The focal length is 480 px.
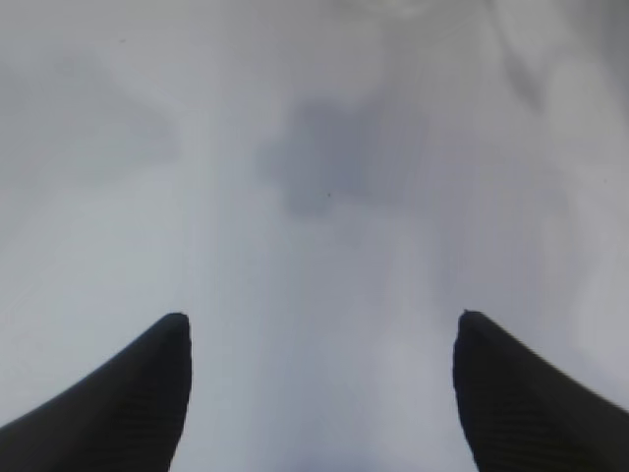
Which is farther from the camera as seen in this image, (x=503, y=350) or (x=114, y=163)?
(x=114, y=163)

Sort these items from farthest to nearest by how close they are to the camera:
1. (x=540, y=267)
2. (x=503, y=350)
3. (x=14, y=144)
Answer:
(x=540, y=267) > (x=14, y=144) > (x=503, y=350)

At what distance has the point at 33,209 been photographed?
239mm

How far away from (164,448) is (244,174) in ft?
0.581

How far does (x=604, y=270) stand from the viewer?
32.3 centimetres

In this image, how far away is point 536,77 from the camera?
0.305m

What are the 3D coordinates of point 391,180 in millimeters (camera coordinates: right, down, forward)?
(45, -23, 284)

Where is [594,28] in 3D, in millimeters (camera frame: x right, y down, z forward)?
(180, -124, 314)

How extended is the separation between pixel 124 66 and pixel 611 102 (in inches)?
11.81

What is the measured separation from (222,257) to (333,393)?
102 millimetres

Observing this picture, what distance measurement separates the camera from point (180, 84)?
0.253 meters

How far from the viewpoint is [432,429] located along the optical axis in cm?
29.6

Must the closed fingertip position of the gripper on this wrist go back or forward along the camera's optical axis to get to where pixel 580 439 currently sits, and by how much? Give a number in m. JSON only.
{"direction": "back", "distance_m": 0.051}

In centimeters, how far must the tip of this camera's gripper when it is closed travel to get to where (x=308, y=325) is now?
15.7

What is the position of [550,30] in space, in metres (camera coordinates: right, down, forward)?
(0.148, -0.119, 0.306)

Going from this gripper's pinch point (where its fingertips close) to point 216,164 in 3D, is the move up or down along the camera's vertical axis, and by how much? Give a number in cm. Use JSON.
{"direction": "up", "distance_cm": 6.1}

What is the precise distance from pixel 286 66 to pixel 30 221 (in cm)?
15.2

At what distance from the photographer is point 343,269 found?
0.915ft

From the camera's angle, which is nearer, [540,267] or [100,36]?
[100,36]

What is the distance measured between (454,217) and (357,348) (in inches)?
3.86

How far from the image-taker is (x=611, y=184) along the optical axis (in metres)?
0.322

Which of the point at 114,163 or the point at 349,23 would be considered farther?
the point at 349,23

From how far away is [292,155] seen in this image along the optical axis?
0.269 m

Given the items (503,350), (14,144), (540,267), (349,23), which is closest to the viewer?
(503,350)

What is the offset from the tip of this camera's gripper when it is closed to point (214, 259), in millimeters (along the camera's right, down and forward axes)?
(-56, -11, 140)

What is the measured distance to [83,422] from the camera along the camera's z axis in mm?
73

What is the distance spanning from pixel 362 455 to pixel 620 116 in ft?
0.893
